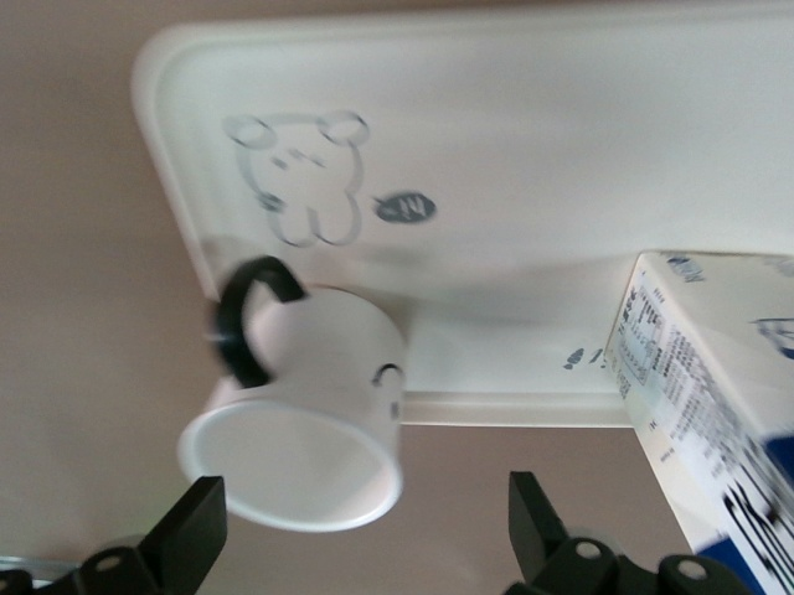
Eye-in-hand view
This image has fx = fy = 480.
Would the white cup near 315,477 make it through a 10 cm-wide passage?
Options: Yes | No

Yes

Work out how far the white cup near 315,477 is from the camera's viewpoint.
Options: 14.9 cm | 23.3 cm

23.3 cm

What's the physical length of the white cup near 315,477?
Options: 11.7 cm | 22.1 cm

11.7 cm

